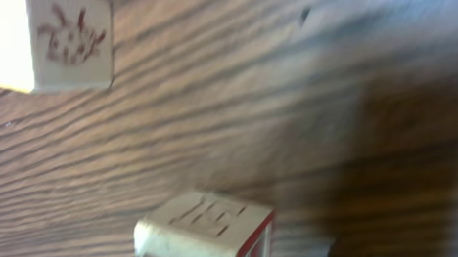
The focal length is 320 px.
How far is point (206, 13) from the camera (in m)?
0.092
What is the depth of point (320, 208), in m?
0.089
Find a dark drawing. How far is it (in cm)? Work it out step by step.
Position in the image: (73, 39)
Edges: (42, 24), (97, 45)
Size in the image = sqrt((97 - 42)^2 + (45 - 24)^2) = 59 px
Actual size: about 1.7 cm
Distance = focal length * actual size / size in the image = 320 * 1.7 / 59 = 9.2 cm
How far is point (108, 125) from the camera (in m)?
0.119
